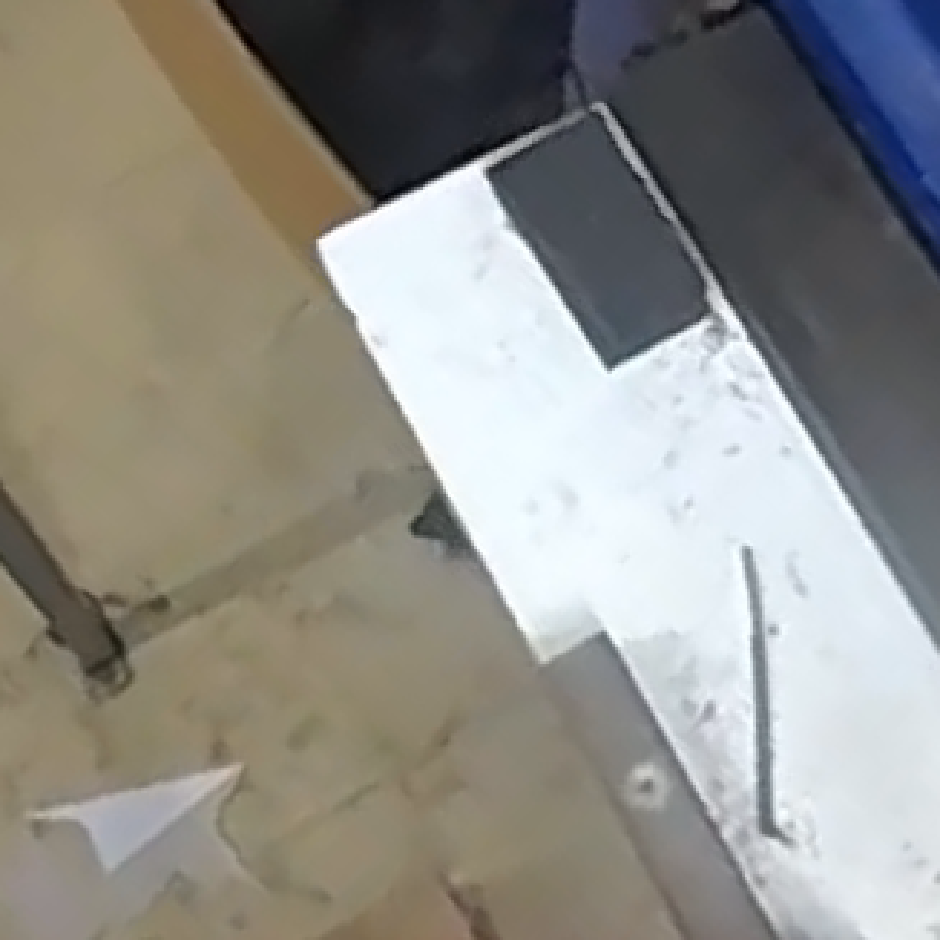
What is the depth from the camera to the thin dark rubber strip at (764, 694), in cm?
66.9
